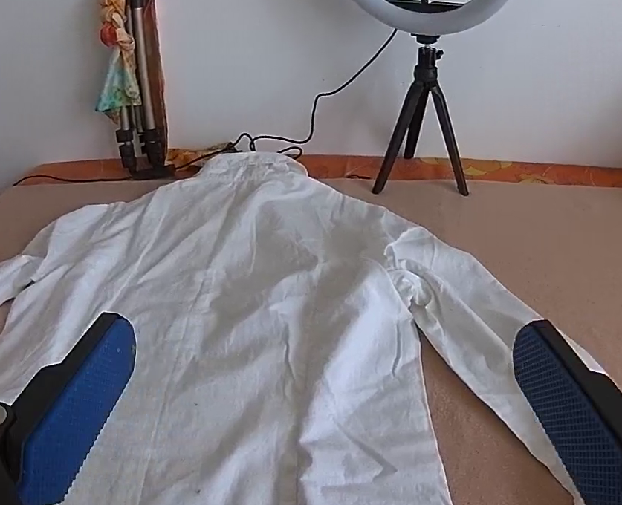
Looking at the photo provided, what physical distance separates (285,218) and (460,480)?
13.65 inches

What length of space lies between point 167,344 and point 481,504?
0.976ft

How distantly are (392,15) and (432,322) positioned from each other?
0.372 m

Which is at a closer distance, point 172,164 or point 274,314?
point 274,314

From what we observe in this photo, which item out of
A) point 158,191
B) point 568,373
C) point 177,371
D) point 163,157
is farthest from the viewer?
point 163,157

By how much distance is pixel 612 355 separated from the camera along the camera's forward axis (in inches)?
14.29

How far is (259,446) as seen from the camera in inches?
12.65

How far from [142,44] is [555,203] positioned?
65.3 centimetres

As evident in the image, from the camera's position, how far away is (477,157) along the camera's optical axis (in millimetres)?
708

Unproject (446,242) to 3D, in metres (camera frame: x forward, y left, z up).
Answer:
(0.528, -0.160, 0.010)

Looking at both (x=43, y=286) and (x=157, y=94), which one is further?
(x=157, y=94)

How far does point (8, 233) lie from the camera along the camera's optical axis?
22.95 inches

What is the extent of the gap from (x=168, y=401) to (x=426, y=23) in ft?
1.639

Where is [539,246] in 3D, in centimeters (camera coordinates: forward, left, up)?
(51.3, -27.8, 0.1)

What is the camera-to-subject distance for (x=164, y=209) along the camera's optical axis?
562mm

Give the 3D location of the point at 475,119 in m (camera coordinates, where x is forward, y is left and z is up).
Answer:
(0.669, -0.259, 0.205)

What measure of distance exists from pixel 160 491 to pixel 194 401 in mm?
86

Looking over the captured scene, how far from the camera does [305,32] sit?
616mm

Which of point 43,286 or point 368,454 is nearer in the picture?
point 368,454

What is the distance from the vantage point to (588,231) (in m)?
0.531

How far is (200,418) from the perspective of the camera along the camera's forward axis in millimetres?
343

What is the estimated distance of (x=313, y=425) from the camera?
33.0 centimetres

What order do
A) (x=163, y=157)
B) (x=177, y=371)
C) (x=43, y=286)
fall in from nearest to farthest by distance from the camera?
1. (x=177, y=371)
2. (x=43, y=286)
3. (x=163, y=157)
